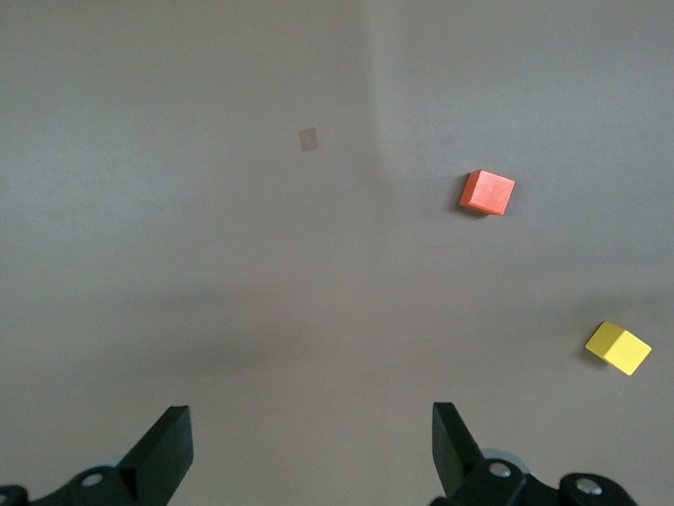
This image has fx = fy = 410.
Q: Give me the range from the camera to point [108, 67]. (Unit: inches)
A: around 22.2 in
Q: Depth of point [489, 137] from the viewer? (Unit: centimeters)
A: around 57.5 cm
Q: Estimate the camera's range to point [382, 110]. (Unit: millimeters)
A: around 570 mm
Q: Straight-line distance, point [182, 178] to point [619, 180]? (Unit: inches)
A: around 24.7 in
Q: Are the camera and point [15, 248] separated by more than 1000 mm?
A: nope
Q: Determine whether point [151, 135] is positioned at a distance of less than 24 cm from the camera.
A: nope
